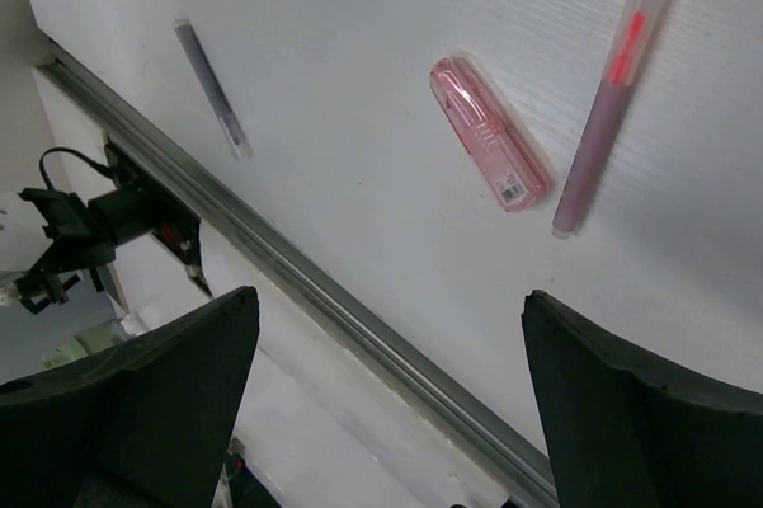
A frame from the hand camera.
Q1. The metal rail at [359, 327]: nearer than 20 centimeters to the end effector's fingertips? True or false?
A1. False.

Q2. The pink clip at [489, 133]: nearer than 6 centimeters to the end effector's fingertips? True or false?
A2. False.

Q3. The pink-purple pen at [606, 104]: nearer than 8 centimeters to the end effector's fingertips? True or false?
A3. False.

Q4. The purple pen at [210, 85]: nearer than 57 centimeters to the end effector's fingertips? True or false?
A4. True.

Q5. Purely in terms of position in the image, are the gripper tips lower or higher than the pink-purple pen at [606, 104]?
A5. Lower.

